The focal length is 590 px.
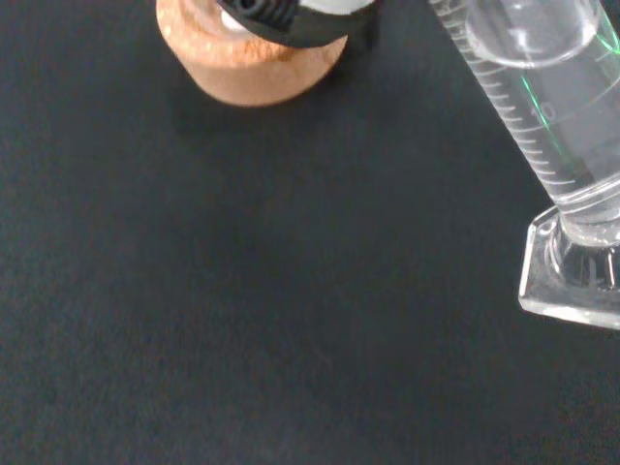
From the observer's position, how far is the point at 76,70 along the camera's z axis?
28.9 cm

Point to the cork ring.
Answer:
(254, 68)

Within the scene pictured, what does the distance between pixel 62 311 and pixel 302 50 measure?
0.477ft

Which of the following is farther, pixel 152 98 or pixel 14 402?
pixel 152 98

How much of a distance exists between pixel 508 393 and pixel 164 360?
0.127m

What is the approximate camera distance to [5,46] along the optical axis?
0.999 feet

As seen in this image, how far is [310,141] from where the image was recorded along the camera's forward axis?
24.9 centimetres

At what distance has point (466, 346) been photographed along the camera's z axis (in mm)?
209

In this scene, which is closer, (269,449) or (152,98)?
(269,449)

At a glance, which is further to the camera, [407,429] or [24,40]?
[24,40]

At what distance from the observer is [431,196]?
0.753ft

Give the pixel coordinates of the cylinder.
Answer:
(542, 108)

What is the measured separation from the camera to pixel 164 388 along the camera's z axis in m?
0.228

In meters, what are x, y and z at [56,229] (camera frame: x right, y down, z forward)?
(-0.112, -0.002, 0.262)

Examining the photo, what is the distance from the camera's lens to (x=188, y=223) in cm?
24.9

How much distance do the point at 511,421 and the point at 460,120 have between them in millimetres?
115

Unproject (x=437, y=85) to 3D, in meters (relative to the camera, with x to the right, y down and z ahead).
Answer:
(0.051, -0.061, 0.244)

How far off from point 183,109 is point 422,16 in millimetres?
113

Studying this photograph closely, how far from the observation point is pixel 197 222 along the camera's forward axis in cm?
24.8
